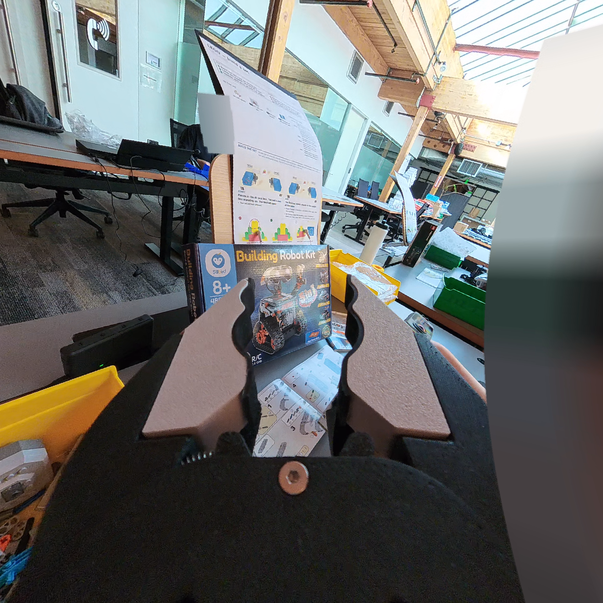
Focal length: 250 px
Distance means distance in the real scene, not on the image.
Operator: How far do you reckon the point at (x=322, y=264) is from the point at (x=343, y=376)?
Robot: 0.52 meters
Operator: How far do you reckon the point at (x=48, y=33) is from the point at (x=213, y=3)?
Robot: 1.93 meters
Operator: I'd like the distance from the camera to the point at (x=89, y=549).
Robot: 0.04 meters
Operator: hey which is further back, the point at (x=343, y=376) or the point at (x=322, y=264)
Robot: The point at (x=322, y=264)
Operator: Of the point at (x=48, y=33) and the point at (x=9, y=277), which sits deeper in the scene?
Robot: The point at (x=48, y=33)
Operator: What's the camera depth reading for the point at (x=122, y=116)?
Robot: 3.46 meters
